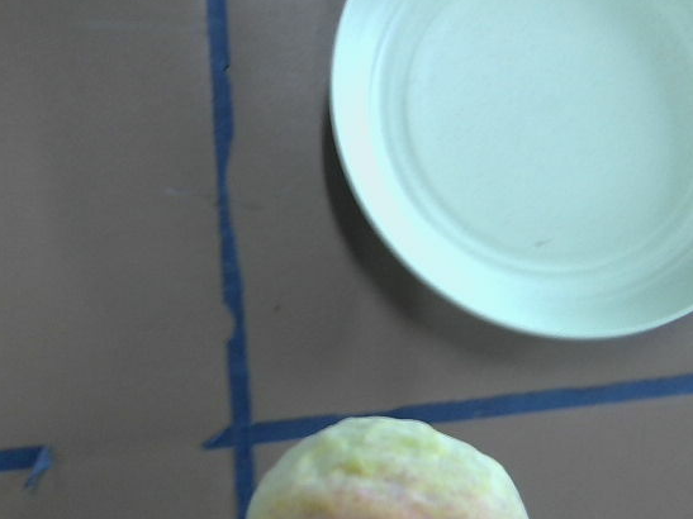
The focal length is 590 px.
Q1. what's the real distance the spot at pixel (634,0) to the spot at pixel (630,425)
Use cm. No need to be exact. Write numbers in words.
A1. Twenty-two centimetres

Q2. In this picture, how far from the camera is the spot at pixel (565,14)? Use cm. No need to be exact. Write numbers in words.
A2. Thirty centimetres

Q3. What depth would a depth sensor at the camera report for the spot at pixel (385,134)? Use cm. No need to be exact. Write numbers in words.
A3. Twenty-nine centimetres

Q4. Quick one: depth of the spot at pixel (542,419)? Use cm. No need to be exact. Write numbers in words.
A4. Twenty-nine centimetres

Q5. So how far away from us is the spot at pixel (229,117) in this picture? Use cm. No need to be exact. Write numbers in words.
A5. Twenty-nine centimetres

